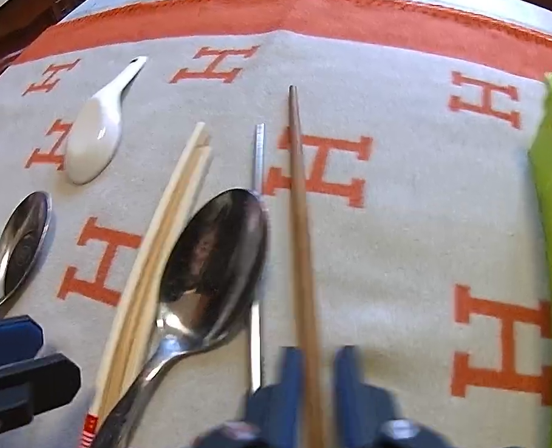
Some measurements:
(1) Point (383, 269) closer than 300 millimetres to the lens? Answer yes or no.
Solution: Yes.
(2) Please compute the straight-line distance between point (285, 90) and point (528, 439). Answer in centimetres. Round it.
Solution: 21 centimetres or so.
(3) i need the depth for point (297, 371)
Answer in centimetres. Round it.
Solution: 10 centimetres or so.
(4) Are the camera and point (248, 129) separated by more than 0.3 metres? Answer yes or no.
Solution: No.
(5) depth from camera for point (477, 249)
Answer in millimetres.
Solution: The camera is 139 millimetres from point (477, 249).
